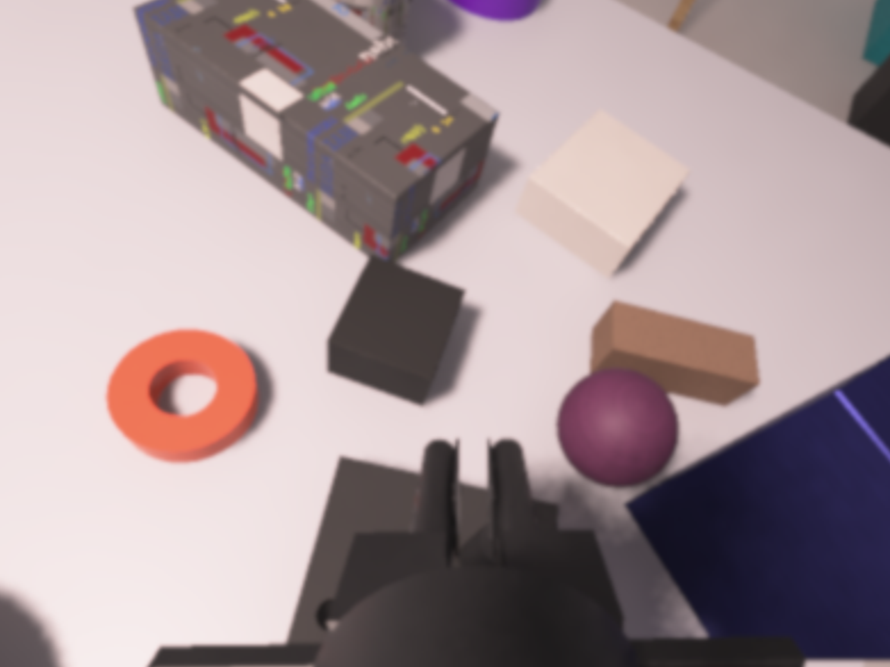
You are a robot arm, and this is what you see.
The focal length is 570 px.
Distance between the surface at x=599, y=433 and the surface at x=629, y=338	8.1 cm
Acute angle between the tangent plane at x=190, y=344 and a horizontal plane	0 deg
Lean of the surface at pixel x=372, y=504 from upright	90 deg
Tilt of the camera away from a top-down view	32 deg
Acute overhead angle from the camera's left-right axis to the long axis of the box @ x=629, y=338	10 deg
